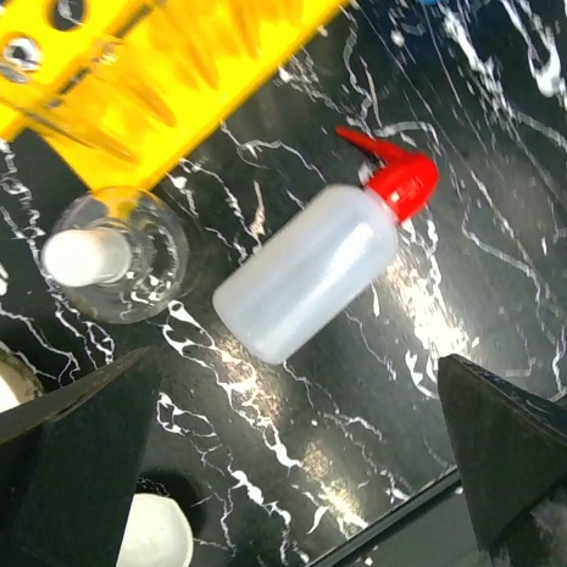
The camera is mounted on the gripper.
Considering the bottle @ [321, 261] and the red cap @ [405, 183], which is closer to the gripper's fingertip position?
bottle
Across the image, toward the white bowl @ [155, 554], which way does the red cap @ [405, 183] need to go? Left or right?
left
